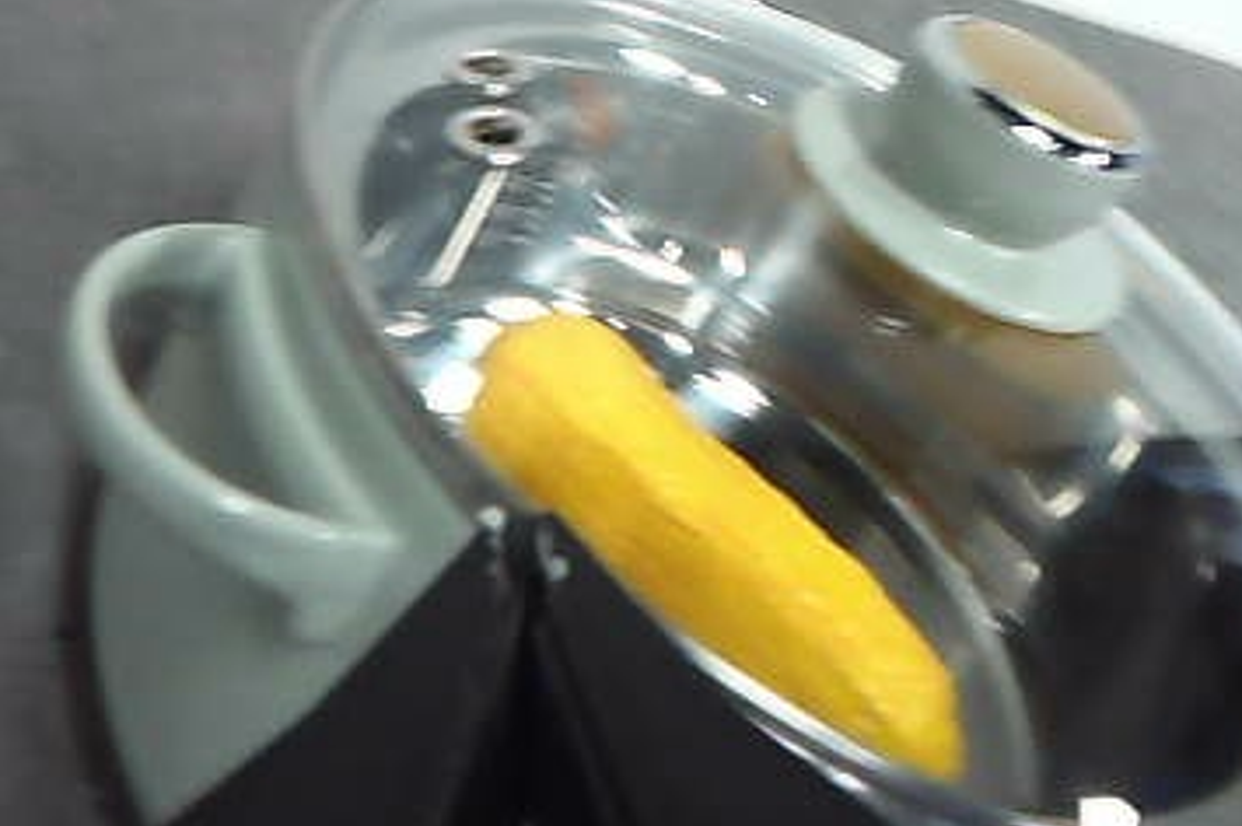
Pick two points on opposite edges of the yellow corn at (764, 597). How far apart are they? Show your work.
True span ≈ 12.8 cm
Edge pixels: (494, 343), (950, 772)
Span in pixels = √((950 − 494)² + (772 − 343)²) = 626 px
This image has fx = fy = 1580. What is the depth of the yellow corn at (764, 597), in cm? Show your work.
Depth = focal length × true span ÷ span in pixels = 1580 × 12.8 ÷ 626 = 32.3 cm
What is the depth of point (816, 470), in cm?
39.0
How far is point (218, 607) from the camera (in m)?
0.26
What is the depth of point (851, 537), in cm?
38.0
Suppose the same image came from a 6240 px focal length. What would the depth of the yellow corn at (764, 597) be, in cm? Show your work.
Depth = focal length × true span ÷ span in pixels = 6240 × 12.8 ÷ 626 = 127.6 cm
